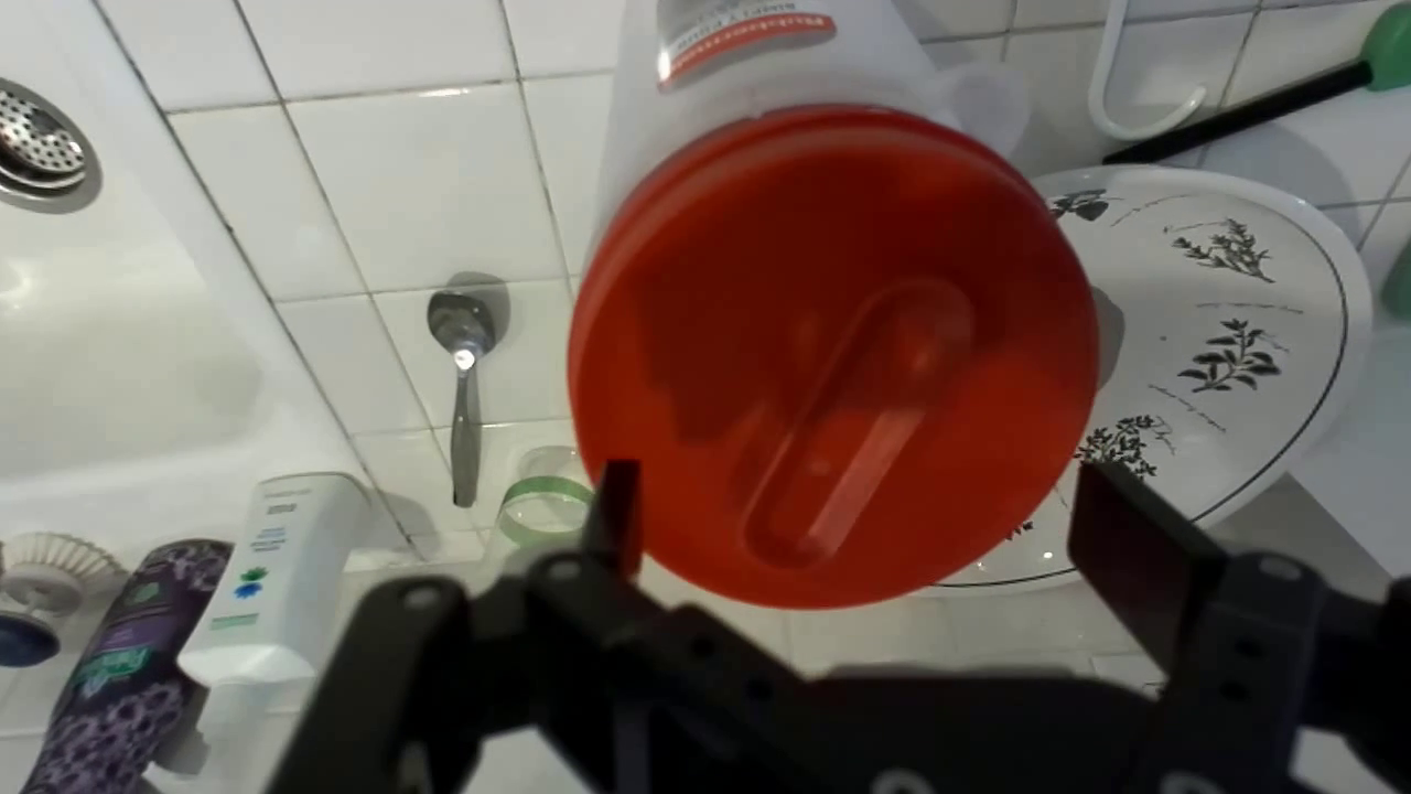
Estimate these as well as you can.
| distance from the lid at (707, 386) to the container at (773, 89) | 6.6 centimeters |
